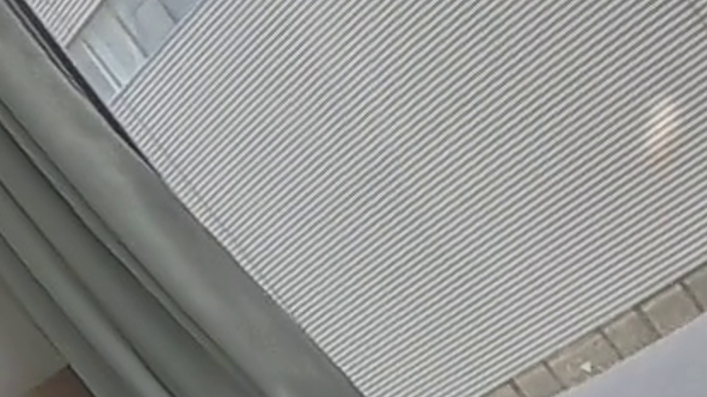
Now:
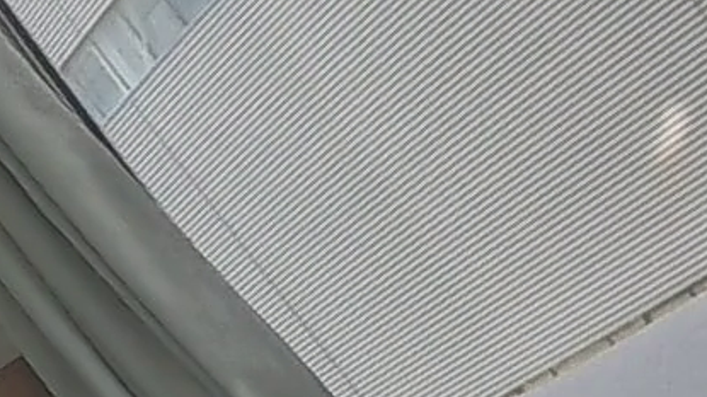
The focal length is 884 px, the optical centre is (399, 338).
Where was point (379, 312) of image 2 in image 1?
[410, 321]
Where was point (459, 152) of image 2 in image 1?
[488, 172]
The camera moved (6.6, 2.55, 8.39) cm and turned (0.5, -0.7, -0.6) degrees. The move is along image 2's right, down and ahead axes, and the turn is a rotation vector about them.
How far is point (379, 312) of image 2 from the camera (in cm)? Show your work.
In image 1: (410, 321)
Lens distortion: small
With the camera's turn undone = (410, 321) rotated by (-0.5, 0.7, 0.6) degrees = (421, 329)
Shift in x = 421 − 379 = 42 px
Pixels from centre = 421 − 399 = 22 px
Depth = (focal length × move right − pixels from centre × move ahead) / shift = (884 × 6.6 − 22 × 8.39) / 42 = (5834.4 − 184.58) / 42 = 5649.82 / 42 = 134.5 cm
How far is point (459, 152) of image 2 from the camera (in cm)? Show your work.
In image 1: (488, 172)
Lens distortion: small
With the camera's turn undone = (488, 172) rotated by (-0.5, 0.7, 0.6) degrees = (500, 181)
Shift in x = 500 − 459 = 41 px
Pixels from centre = 500 − 399 = 101 px
Depth = (focal length × move right − pixels from centre × move ahead) / shift = (884 × 6.6 − 101 × 8.39) / 41 = (5834.4 − 847.39) / 41 = 4987.01 / 41 = 121.6 cm
